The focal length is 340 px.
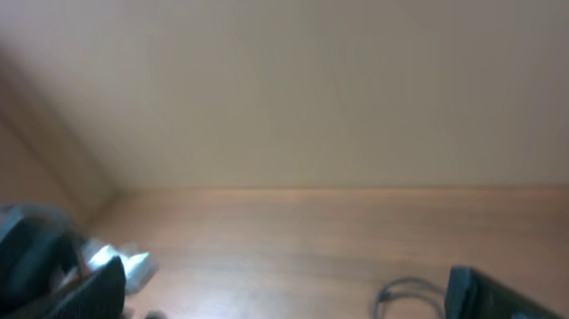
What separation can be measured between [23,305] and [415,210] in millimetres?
577

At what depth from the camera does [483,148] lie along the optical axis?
1.988ft

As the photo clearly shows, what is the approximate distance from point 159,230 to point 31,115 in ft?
1.546

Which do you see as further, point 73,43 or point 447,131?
point 73,43

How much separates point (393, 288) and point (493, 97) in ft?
1.132

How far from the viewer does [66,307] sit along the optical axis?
0.234 feet

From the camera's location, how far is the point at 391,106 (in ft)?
1.998

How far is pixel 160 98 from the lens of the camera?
779 millimetres

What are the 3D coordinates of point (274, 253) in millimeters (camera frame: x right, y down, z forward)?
(-19, 183, 669)

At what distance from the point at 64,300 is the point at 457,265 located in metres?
0.571

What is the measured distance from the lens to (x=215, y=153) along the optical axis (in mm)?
849

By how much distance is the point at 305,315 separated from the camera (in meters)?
0.551

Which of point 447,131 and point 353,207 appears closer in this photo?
point 447,131

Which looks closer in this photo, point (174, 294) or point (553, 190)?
point (553, 190)

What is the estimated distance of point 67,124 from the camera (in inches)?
37.89

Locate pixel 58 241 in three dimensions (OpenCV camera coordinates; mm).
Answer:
(-191, 70, 291)

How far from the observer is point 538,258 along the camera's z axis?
19.40 inches
